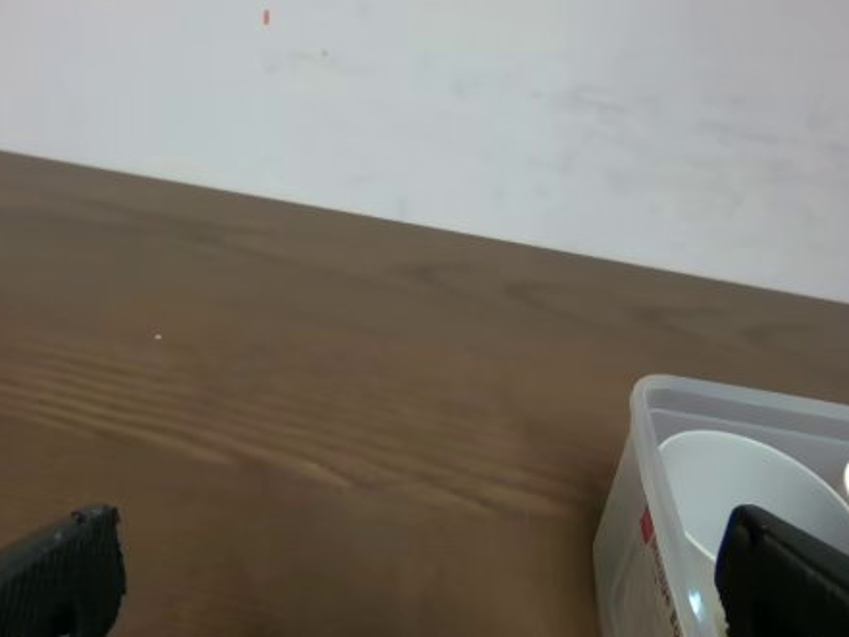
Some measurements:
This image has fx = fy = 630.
How far away is the container at pixel (659,628) from the hand's fingertips? Tell me briefly.

14.2 cm, roughly.

